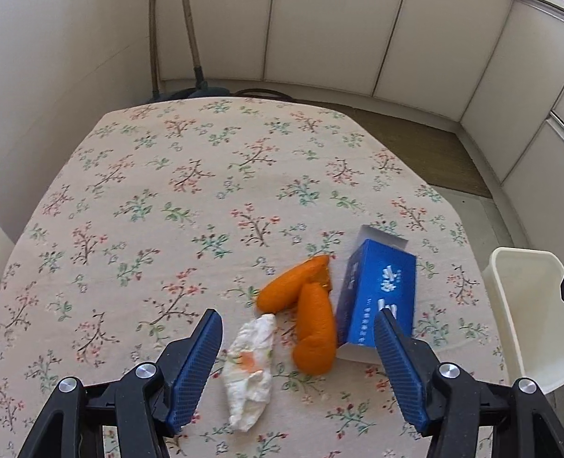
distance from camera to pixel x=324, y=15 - 73.0cm.
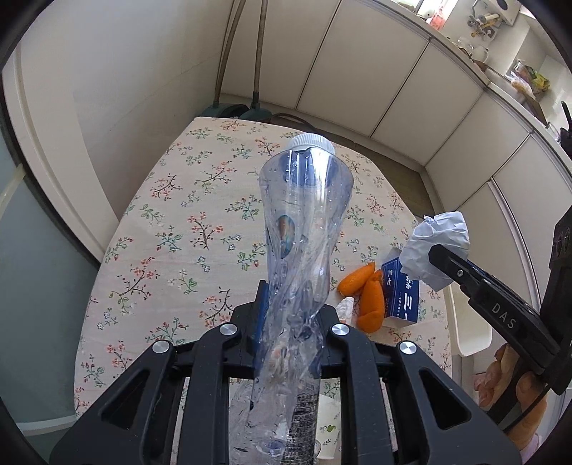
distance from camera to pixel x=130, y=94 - 32.0cm.
